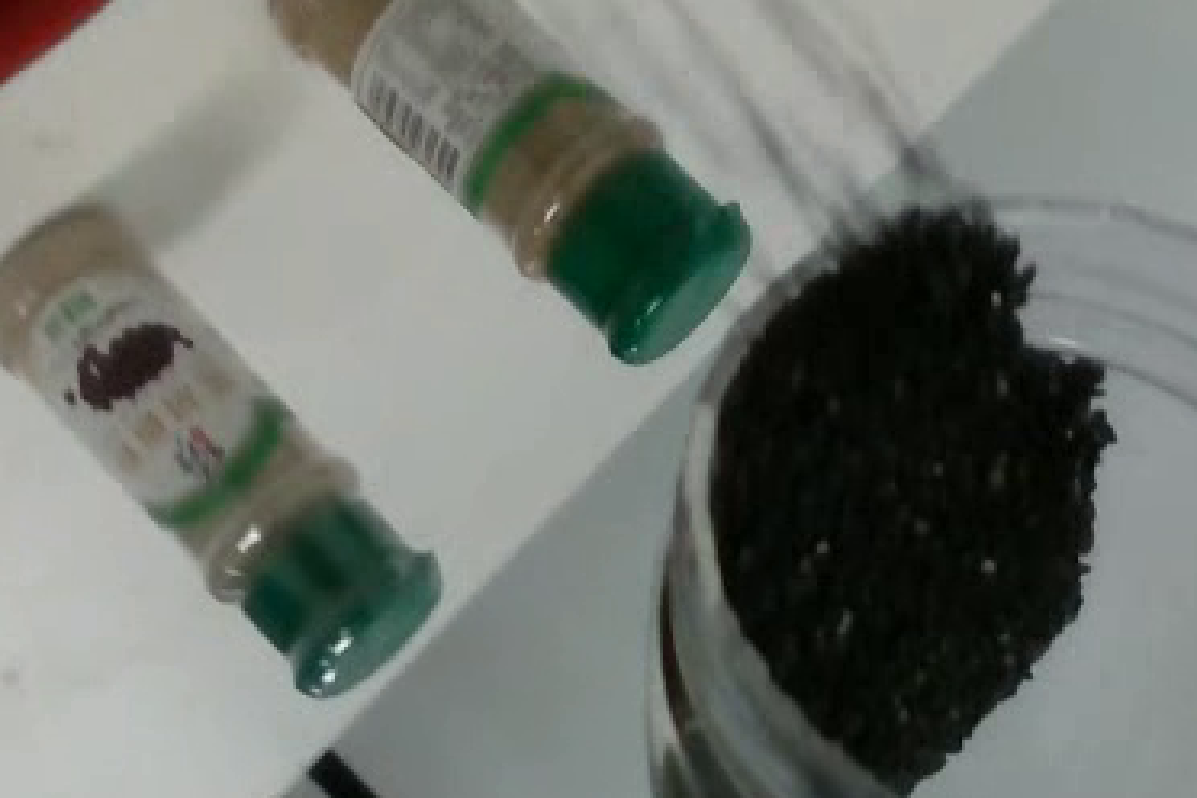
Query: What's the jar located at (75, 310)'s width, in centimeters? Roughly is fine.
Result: About 3 cm.
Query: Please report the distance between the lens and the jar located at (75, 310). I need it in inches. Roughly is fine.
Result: About 15 in.
